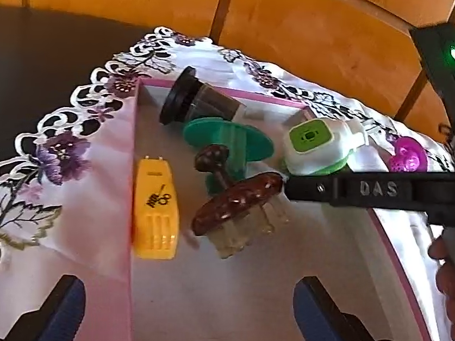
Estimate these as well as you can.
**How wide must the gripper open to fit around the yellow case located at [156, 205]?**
2.6 centimeters

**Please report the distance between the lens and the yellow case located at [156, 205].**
19.7 centimeters

